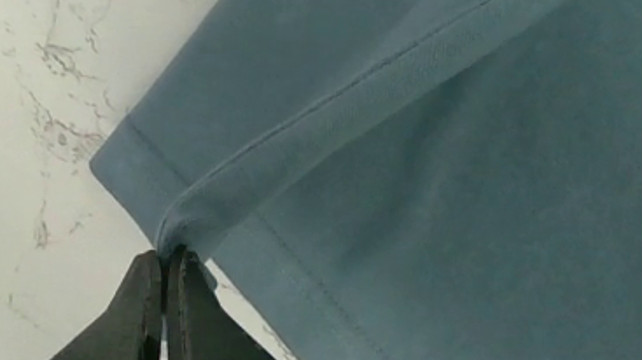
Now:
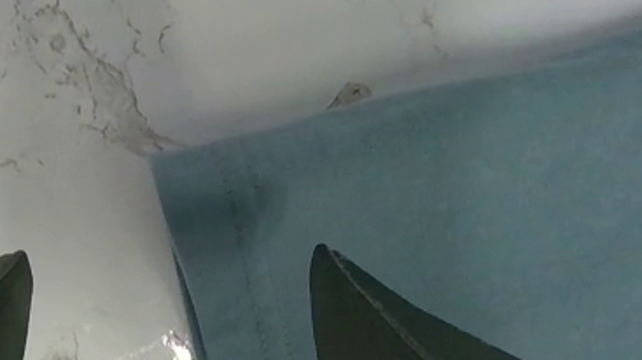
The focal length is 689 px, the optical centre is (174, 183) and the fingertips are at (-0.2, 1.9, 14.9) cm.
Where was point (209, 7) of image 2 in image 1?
[119, 65]
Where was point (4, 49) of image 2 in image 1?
[41, 159]
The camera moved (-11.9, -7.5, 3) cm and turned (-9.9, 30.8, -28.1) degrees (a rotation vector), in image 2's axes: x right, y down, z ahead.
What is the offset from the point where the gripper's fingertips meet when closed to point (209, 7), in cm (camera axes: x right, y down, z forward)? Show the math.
Match in image 1: (119, 65)
Lens distortion: small
Corrected for the turn = (119, 65) rotated by (9.9, -30.8, 28.1) degrees = (-191, -217)
Parallax in x = -191 - 209 = -400 px
Pixels from centre = -191 - 174 = -365 px
Depth = (focal length * move right - pixels from centre * move ahead) / parallax = (689 * (-11.9) - (-365) * 3) / (-400) = (-8199.1 - (-1095)) / (-400) = -7104.1 / (-400) = 17.8 cm
Right of the camera = (x - centre x) * depth / focal length = (209 - 174) * 17.8 / 689 = 0.9 cm
Down from the camera = (y - centre y) * depth / focal length = (7 - 183) * 17.8 / 689 = -4.5 cm
Offset = (right, down, depth) - fingertips = (0.9, -4.5, 17.8) - (-0.2, 1.9, 14.9) = (1.1, -6.4, 2.9) cm
Between the fingers? no
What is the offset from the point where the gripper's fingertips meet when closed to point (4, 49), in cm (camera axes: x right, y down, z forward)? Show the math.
Match in image 1: (41, 159)
Lens distortion: small
Corrected for the turn = (41, 159) rotated by (9.9, -30.8, 28.1) degrees = (-359, -179)
Parallax in x = -359 - 4 = -363 px
Pixels from centre = -359 - 174 = -533 px
Depth = (focal length * move right - pixels from centre * move ahead) / parallax = (689 * (-11.9) - (-533) * 3) / (-363) = (-8199.1 - (-1599)) / (-363) = -6600.1 / (-363) = 18.2 cm
Right of the camera = (x - centre x) * depth / focal length = (4 - 174) * 18.2 / 689 = -4.5 cm
Down from the camera = (y - centre y) * depth / focal length = (49 - 183) * 18.2 / 689 = -3.5 cm
Offset = (right, down, depth) - fingertips = (-4.5, -3.5, 18.2) - (-0.2, 1.9, 14.9) = (-4.3, -5.4, 3.3) cm
Between the fingers? no
